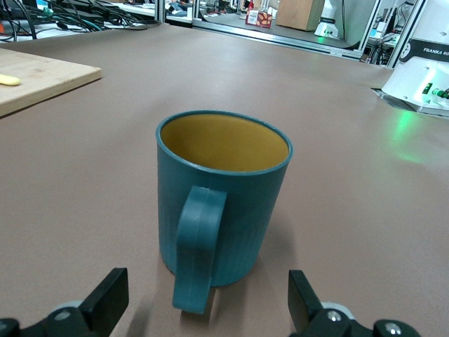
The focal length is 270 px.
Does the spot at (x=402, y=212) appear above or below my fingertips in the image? The spot at (x=402, y=212) appears above the fingertips in the image.
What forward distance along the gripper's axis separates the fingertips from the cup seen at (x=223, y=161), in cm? 4.6 cm more.
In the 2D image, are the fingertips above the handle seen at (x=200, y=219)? No.
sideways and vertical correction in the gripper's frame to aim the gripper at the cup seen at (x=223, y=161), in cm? Go 0.8 cm right and 6.6 cm up.
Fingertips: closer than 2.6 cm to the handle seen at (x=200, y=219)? No.
